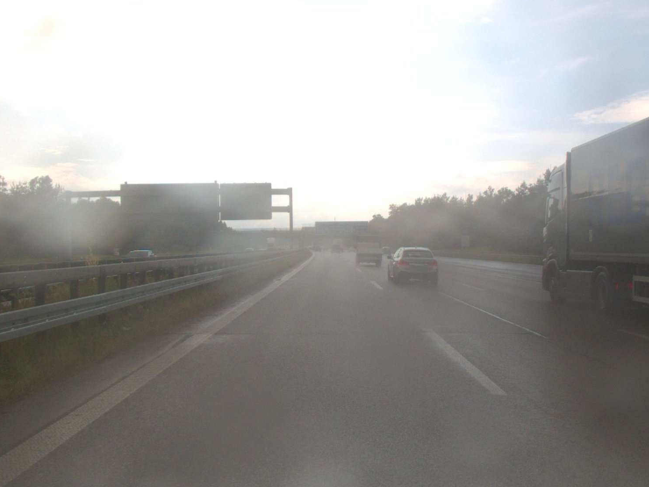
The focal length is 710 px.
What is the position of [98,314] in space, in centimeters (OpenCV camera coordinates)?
(-331, 99, 1058)

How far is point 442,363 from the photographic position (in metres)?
9.27

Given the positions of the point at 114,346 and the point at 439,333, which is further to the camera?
the point at 439,333

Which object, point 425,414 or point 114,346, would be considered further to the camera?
point 114,346

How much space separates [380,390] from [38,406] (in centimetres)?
340

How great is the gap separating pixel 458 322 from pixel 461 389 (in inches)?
266

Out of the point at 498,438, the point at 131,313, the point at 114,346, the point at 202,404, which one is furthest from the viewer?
the point at 131,313

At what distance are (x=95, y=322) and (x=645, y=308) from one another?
10.8m

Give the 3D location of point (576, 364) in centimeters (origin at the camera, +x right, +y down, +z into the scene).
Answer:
(331, 151, 915)

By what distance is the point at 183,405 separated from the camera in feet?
22.8

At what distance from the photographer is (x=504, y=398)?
279 inches

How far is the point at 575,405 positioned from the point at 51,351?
6411 mm

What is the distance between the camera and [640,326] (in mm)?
14218

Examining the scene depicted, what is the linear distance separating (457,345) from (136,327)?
541cm

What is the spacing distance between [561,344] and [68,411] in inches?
296

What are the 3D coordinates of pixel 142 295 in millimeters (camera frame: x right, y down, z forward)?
(-3425, 942, 13591)

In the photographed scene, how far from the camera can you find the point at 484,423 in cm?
603

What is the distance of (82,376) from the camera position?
27.8ft

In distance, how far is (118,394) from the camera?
736cm

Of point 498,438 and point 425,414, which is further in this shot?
point 425,414

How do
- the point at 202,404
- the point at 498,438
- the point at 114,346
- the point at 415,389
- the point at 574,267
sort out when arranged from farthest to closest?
the point at 574,267 > the point at 114,346 > the point at 415,389 > the point at 202,404 > the point at 498,438

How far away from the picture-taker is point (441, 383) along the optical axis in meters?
7.84

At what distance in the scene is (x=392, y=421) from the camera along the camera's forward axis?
6.15 meters
